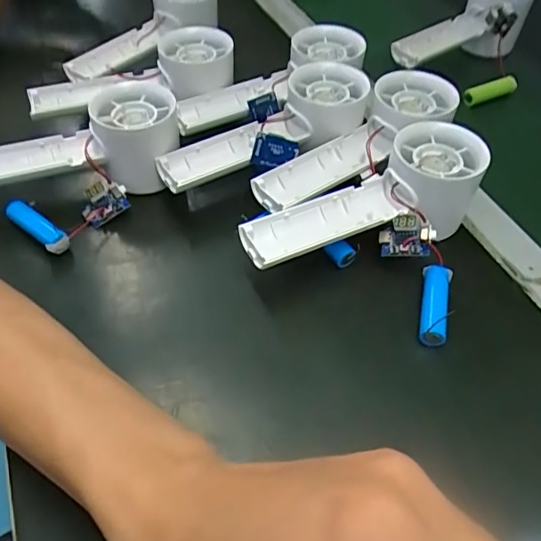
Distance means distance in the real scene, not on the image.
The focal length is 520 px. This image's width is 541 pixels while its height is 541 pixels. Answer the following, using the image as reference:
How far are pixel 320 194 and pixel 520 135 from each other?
1.407 ft

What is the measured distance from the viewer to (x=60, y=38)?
1.948ft

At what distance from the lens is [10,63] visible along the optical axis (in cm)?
54.9

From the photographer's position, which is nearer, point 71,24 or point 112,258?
point 112,258

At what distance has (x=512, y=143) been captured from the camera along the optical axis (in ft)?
2.132

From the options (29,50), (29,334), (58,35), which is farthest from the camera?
(58,35)

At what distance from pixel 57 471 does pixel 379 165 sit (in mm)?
269

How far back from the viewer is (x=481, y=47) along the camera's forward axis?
21.19 inches

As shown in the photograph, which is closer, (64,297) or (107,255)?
(64,297)

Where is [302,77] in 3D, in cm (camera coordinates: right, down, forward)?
(2.3, -14.0, 38.3)

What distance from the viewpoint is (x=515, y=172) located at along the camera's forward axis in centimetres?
68.1

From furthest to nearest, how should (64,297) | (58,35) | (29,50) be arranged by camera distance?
(58,35)
(29,50)
(64,297)

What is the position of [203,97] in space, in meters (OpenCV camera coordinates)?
(-0.052, -0.132, 0.399)

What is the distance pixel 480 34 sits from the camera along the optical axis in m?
0.516

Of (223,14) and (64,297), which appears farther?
(223,14)

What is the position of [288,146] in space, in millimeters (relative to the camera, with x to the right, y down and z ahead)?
(12, -82, 346)

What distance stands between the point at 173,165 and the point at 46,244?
0.098 meters

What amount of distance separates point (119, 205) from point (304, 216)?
0.124 metres

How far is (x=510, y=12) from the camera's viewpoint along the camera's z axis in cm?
48.9

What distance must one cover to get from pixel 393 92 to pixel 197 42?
0.541ft

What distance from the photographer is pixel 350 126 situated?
0.378 meters

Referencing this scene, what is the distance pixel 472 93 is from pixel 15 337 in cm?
43.1

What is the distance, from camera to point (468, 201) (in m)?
0.342
